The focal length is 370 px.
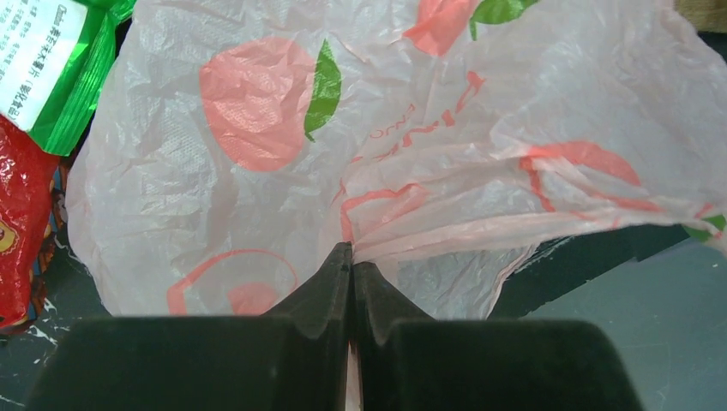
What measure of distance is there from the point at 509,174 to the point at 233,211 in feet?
0.500

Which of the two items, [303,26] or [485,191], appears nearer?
[485,191]

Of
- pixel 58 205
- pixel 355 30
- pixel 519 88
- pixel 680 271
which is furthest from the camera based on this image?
pixel 680 271

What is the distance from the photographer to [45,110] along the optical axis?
18.7cm

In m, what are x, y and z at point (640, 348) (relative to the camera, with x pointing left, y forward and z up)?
(-0.307, 0.395, -0.151)

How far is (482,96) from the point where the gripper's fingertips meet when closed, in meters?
0.087

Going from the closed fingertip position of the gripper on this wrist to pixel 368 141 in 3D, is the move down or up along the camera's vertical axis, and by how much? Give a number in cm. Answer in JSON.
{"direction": "up", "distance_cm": 5.6}

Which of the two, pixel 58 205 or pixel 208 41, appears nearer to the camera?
pixel 208 41

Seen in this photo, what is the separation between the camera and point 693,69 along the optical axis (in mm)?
174

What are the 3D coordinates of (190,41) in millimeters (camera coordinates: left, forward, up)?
(93, 206, 94)

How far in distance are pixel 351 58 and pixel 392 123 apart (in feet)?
0.142

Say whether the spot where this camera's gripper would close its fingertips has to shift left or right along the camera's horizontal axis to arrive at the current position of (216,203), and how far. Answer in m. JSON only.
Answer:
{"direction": "left", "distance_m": 0.079}

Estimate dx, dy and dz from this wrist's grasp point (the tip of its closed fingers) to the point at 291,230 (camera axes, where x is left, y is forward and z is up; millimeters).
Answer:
(36, 70, 5)

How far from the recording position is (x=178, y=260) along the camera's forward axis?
0.694 ft

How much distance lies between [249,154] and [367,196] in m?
0.097

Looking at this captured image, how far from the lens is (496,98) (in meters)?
0.154

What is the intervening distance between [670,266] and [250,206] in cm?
40.8

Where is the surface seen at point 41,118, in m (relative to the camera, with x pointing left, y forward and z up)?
(0.163, 0.189, 0.047)

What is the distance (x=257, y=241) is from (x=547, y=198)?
0.156 m

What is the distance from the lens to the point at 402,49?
0.660ft

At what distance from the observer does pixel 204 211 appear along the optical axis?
0.213 meters

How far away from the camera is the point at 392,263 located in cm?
13.2

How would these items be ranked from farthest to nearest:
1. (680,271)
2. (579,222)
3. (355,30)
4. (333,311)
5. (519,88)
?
(680,271) > (355,30) > (519,88) > (579,222) > (333,311)

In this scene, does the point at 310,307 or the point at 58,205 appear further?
the point at 58,205

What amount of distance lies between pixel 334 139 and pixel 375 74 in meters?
0.043

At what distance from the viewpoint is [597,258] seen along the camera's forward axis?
1.161 ft

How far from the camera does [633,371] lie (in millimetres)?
405
